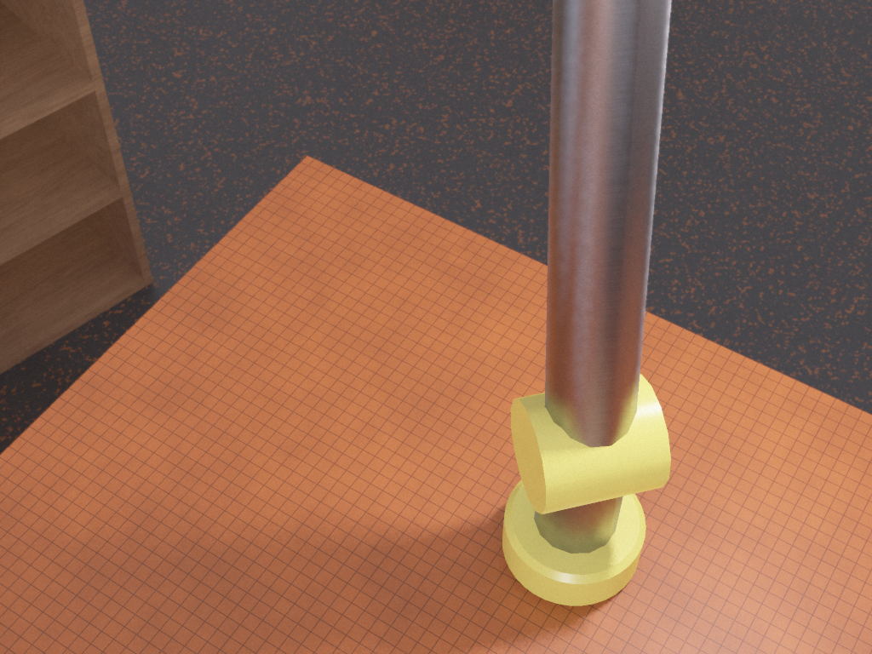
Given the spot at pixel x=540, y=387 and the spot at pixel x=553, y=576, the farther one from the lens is the spot at pixel x=540, y=387.
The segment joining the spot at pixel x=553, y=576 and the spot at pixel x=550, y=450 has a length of 11.0 cm.
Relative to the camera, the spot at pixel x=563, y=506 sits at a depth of 68.9 cm.
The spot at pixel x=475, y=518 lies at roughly 80.6 cm from the camera.
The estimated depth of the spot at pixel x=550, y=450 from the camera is 67.0 cm.
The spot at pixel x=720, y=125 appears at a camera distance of 210.9 cm.
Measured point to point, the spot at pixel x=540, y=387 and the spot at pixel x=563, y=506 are 19.2 cm apart.
